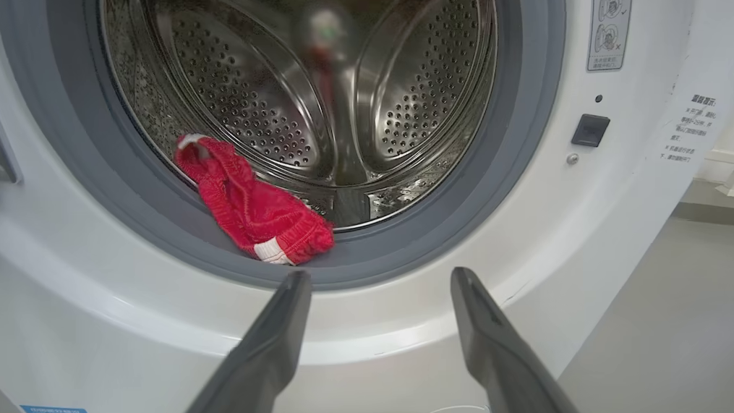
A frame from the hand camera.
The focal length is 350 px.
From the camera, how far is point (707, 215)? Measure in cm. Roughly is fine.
Its depth is about 125 cm.
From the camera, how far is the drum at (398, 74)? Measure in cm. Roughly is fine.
Its depth is about 57 cm.
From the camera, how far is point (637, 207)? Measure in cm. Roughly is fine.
Its depth is about 26 cm.
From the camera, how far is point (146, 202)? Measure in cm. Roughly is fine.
Its depth is about 27 cm.
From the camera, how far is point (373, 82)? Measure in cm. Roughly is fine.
Its depth is about 57 cm.
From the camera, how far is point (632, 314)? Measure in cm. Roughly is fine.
Its depth is about 76 cm.
